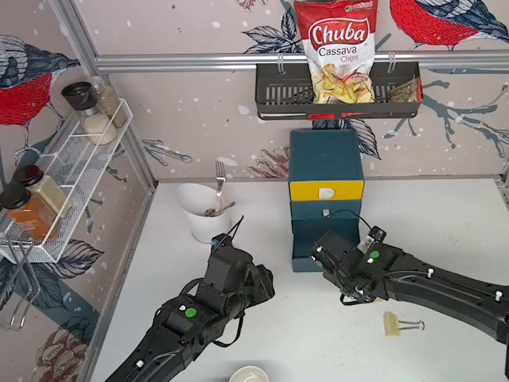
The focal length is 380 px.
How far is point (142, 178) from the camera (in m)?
1.227
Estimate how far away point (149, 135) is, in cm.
114.1
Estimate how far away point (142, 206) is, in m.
1.232
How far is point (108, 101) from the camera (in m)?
0.863
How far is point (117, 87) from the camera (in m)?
1.014
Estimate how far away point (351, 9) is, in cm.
80.6
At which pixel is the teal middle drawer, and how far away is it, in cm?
(345, 209), 100.7 cm
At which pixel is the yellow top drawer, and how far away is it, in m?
(328, 190), 0.937 m
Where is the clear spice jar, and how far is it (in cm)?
(109, 103), 86.6 cm
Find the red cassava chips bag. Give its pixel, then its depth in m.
(337, 34), 0.818 m
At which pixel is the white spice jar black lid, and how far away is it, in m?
(81, 96), 0.787 m
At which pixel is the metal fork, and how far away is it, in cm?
(220, 168), 104.3 cm
